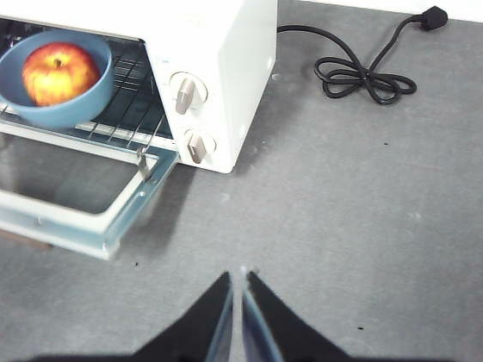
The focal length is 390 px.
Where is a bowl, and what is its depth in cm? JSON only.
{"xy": [84, 107], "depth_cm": 38.6}
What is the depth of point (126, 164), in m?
0.511
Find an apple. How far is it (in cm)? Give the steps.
Position in the image: (59, 71)
Edges: (26, 87), (90, 55)
Size in pixels = sqrt((90 - 26)^2 + (87 - 55)^2) = 72 px
True size: about 7.1 cm
Distance from the camera = focal length * true size / size in pixels = 390 * 7.1 / 72 = 38.5 cm
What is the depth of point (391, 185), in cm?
47.5
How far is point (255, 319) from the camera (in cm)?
9.9
